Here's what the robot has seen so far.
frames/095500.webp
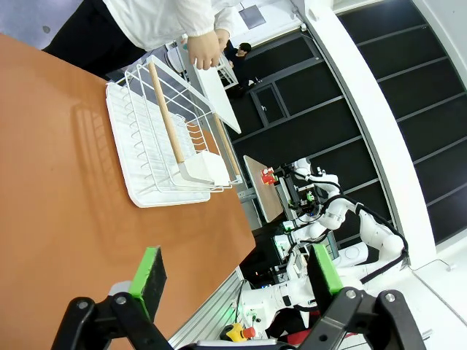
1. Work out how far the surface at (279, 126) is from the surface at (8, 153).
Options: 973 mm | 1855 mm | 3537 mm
3537 mm
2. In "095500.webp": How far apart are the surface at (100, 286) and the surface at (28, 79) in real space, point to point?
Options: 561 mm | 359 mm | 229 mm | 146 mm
359 mm
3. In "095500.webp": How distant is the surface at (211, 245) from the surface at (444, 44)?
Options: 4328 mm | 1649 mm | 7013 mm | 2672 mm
4328 mm
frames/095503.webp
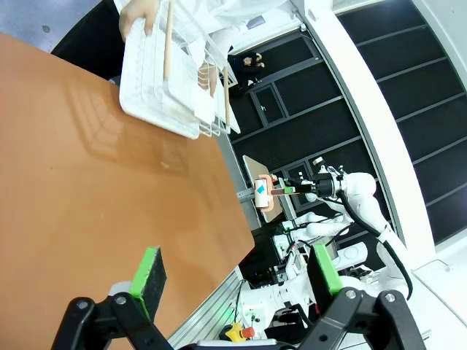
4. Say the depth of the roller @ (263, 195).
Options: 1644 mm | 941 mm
941 mm
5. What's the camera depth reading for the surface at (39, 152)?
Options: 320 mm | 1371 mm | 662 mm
320 mm
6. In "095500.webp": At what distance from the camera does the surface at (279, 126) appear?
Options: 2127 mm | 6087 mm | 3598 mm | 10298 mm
3598 mm
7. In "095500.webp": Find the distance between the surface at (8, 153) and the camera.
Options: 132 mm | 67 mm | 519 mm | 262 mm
262 mm
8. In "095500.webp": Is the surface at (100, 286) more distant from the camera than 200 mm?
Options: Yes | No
Yes
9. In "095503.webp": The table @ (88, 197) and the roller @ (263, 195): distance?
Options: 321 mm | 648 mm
648 mm
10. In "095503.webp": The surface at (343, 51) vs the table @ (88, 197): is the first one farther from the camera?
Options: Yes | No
Yes
